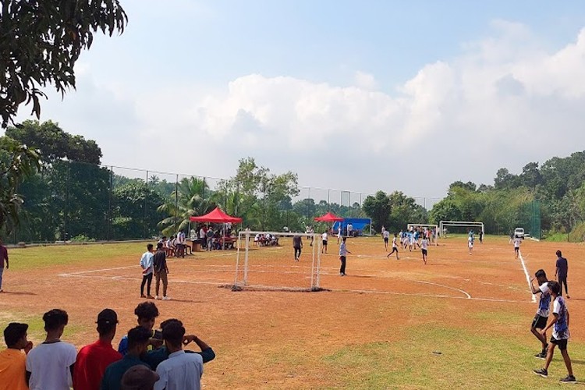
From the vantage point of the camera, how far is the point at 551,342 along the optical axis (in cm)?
1053

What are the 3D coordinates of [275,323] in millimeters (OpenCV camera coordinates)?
(-452, 3455, 15172)

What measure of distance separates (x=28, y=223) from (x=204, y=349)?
2.10 m

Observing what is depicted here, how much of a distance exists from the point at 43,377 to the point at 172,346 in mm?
1369

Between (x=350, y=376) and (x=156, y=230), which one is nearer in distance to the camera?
(x=350, y=376)

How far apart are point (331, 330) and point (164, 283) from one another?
6886 mm

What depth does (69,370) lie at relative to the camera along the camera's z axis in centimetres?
559

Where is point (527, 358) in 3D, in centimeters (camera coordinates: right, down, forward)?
(491, 341, 1177)

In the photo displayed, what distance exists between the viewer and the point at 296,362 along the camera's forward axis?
36.5 ft

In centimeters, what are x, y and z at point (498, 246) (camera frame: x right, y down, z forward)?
(2134, 530, 5850)

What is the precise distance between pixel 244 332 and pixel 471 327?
239 inches

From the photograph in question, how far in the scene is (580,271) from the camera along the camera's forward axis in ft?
108

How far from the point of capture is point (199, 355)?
17.9 ft

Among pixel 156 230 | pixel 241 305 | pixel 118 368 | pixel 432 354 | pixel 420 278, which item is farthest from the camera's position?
pixel 156 230

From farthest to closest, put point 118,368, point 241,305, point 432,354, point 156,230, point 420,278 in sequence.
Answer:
1. point 156,230
2. point 420,278
3. point 241,305
4. point 432,354
5. point 118,368

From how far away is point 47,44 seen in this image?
437 centimetres

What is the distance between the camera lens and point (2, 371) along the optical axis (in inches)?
219

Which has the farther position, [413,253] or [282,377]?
[413,253]

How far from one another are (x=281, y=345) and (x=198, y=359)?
24.2ft

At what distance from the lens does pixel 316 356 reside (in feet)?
38.0

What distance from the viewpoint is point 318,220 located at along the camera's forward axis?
63.3 m

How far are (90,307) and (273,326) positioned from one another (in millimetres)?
5843
